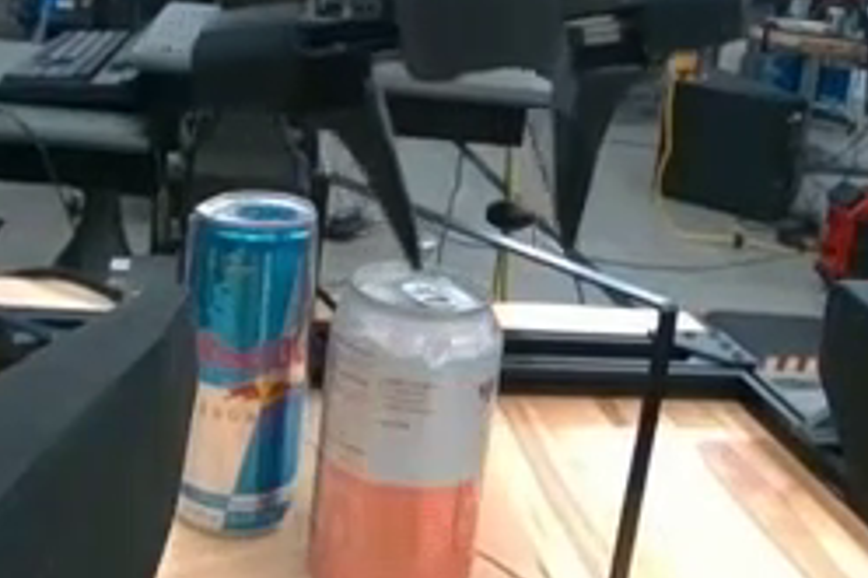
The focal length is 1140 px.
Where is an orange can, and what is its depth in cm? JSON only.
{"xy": [411, 369], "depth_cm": 39.7}
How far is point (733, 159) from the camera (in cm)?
478.2
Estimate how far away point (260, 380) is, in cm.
46.4
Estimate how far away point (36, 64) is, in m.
1.307
